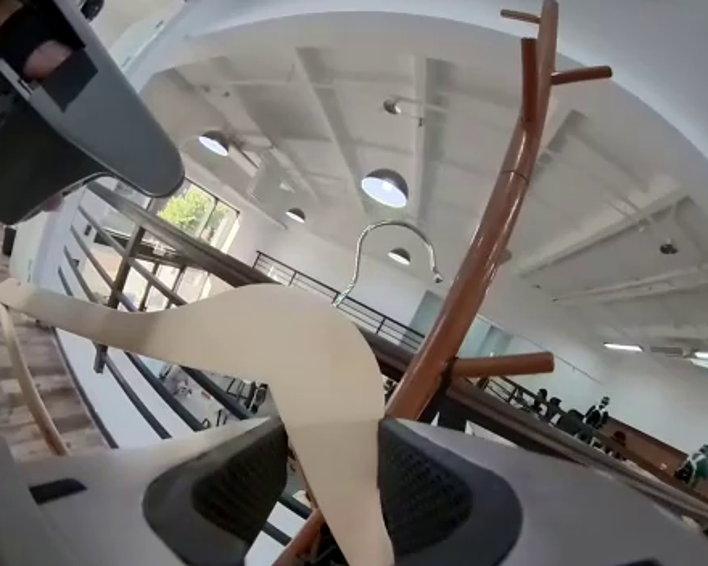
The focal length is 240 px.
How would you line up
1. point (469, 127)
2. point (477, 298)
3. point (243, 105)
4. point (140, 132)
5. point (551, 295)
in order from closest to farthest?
point (140, 132)
point (477, 298)
point (469, 127)
point (243, 105)
point (551, 295)

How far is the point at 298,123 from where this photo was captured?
4.005 m

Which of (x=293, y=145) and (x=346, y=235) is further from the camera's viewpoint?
(x=346, y=235)

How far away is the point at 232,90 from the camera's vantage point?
11.110 ft

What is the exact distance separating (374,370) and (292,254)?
295.00 inches

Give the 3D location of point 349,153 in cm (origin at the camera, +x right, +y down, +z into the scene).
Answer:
(-5.0, -255.8, 455.8)

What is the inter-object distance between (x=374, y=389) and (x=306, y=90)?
4316mm

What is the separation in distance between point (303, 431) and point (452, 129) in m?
4.105

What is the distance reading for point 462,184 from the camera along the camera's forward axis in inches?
168.76

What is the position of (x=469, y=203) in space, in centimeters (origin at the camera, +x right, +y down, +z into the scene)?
(238.2, -165.5, 477.9)

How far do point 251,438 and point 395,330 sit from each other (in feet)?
21.894

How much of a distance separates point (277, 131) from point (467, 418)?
547.9cm

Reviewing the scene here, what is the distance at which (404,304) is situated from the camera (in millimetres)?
6612

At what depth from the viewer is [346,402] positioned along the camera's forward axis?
9.8 cm

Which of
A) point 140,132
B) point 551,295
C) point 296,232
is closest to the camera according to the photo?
point 140,132

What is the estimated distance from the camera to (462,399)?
525 millimetres

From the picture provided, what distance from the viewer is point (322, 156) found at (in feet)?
16.290

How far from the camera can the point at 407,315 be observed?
21.520 feet

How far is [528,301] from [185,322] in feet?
24.263

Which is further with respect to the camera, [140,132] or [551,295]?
[551,295]

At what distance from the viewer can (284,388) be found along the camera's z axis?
97 millimetres

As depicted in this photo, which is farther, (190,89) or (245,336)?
(190,89)

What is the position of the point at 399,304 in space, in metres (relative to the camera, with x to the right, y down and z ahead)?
(1.258, 0.587, 6.632)
